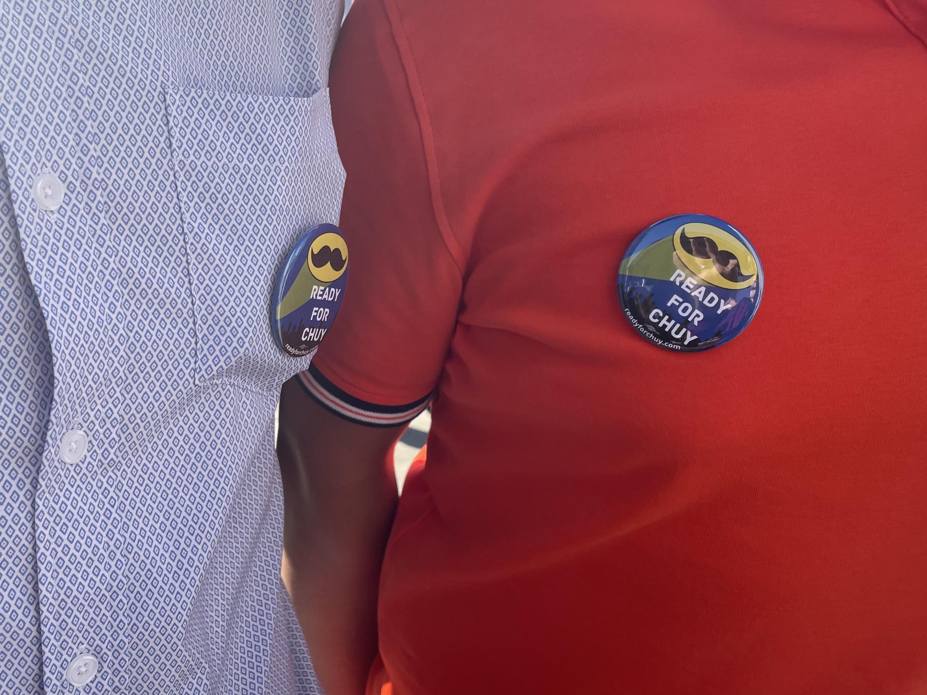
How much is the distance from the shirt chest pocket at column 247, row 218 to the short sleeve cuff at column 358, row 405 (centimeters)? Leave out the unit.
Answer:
17
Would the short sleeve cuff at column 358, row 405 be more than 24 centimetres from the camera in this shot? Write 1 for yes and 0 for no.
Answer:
1
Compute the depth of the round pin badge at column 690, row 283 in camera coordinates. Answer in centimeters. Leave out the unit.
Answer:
46
